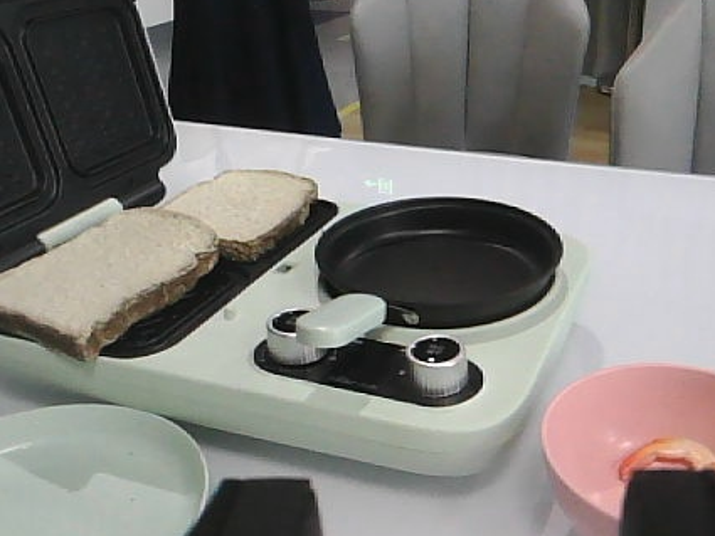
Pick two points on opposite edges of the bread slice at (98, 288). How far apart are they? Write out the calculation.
Real size ~ 13.4 cm
Edges: (11, 332), (213, 231)
Size in the image = sqrt((213 - 11)**2 + (332 - 231)**2) = 226 px
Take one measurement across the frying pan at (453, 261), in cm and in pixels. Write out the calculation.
Real size ~ 15.6 cm
Edges: (317, 262), (559, 262)
Size in the image = 559 - 317 = 242 px
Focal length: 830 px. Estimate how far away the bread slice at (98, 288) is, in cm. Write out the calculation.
Distance from the camera = focal length * real size / size in the image = 830 * 13.4 / 226 = 49.2 cm
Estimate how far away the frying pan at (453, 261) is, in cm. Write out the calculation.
Distance from the camera = focal length * real size / size in the image = 830 * 15.6 / 242 = 53.5 cm
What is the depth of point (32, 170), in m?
0.573
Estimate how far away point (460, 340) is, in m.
0.481
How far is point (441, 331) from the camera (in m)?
0.488
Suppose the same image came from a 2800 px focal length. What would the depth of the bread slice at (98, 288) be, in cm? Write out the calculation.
Distance from the camera = focal length * real size / size in the image = 2800 * 13.4 / 226 = 166.0 cm
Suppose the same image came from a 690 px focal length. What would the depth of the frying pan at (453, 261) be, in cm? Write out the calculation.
Distance from the camera = focal length * real size / size in the image = 690 * 15.6 / 242 = 44.5 cm
